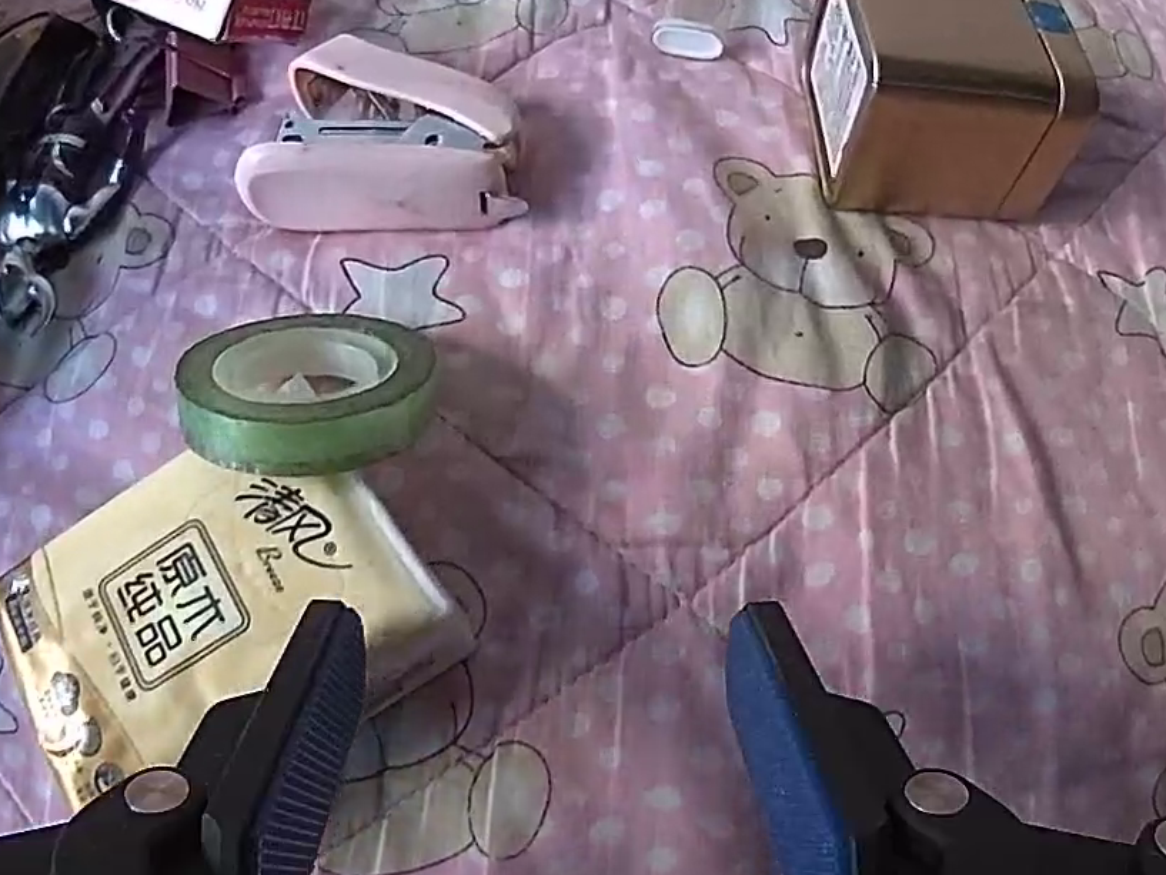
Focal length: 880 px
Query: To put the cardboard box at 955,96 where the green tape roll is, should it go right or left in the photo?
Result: left
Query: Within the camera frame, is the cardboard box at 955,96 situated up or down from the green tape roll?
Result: up
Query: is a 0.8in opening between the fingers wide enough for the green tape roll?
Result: nope
